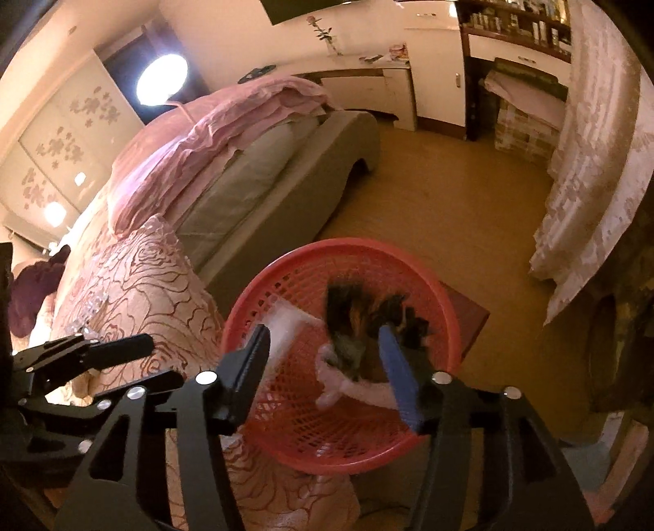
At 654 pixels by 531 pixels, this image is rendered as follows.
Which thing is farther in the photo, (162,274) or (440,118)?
(440,118)

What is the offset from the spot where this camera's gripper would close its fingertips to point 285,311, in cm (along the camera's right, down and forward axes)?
(-4.1, 0.7, 12.2)

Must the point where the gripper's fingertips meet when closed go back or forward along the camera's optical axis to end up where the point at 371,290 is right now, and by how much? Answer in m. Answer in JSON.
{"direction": "forward", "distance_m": 0.111}

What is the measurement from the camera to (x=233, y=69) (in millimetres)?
2085

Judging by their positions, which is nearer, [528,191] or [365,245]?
[365,245]

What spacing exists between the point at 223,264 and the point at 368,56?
147.6 cm

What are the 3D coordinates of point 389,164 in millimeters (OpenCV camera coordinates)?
(307, -494, 1091)

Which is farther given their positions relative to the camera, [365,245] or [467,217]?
[467,217]

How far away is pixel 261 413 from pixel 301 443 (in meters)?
0.048

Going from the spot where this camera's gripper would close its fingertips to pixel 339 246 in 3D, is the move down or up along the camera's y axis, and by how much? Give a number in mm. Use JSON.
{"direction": "up", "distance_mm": 58}

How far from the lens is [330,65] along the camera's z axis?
1.219 m

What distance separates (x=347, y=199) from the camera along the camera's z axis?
3.419 ft

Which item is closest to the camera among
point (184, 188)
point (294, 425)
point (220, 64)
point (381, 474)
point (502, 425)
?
point (502, 425)

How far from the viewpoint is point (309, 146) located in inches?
33.62

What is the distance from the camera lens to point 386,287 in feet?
0.766

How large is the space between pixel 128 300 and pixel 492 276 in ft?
2.920

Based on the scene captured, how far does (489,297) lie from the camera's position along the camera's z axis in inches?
25.46

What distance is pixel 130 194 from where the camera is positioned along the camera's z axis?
1.787 feet

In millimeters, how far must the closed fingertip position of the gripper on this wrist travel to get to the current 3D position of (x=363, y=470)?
105

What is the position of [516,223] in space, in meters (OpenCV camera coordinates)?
(0.721, -0.171, 0.733)

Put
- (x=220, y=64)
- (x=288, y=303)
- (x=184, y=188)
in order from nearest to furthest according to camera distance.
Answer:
(x=288, y=303) < (x=184, y=188) < (x=220, y=64)

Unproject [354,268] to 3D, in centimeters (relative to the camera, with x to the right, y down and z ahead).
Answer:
(2.9, 0.0, 24.4)

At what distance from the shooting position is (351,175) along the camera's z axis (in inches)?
43.45

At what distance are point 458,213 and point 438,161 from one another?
0.346 metres

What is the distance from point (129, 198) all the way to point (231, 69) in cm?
270.3

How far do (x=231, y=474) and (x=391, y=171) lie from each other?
117.0cm

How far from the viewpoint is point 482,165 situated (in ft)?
3.056
